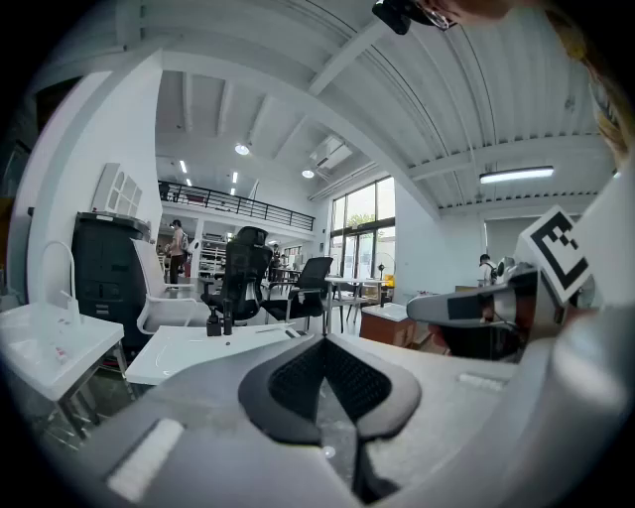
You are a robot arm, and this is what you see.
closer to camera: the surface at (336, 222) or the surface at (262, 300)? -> surface at (262, 300)
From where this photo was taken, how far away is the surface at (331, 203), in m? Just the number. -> 6.30
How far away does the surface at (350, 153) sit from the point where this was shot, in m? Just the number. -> 4.51
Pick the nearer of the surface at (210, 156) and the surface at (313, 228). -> surface at (210, 156)
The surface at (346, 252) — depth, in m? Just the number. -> 5.63
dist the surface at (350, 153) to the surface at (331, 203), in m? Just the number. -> 2.26
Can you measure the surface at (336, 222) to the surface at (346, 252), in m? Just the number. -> 1.43
